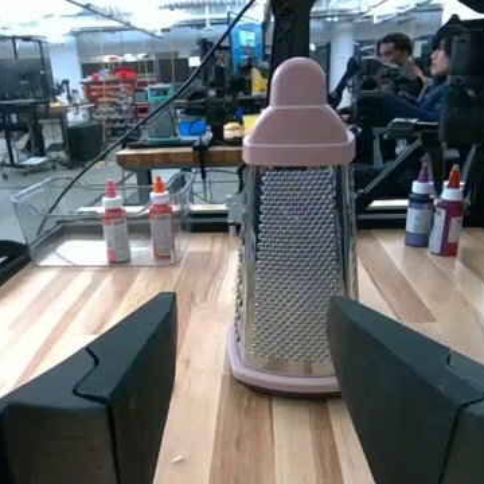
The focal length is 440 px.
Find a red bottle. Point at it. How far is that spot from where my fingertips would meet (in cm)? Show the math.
Where the fingertips would meet: at (256, 322), depth ≈ 11.0 cm
Red bottle: at (449, 203), depth ≈ 58.9 cm
Forward = object depth − fingertip depth = 58.9 − 11.0 = 47.9 cm
Right of the fingertips ≈ 30.8 cm
Down from the fingertips ≈ -7.7 cm
Total distance = √(forward² + right² + down²) = √(47.9² + 30.8² + (-7.7)²) = 57.5 cm
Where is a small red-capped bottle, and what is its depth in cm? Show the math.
Position in the image: (114, 223)
Opposite edges: (109, 179), (119, 262)
Span in pixels = √((119 − 109)² + (262 − 179)²) = 84 px
Actual span ≈ 12.4 cm
Depth = focal length × actual span ÷ span in pixels = 440 × 12.4 ÷ 84 = 65.0 cm
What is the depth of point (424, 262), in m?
0.603
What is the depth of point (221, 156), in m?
1.855
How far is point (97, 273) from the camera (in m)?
0.626
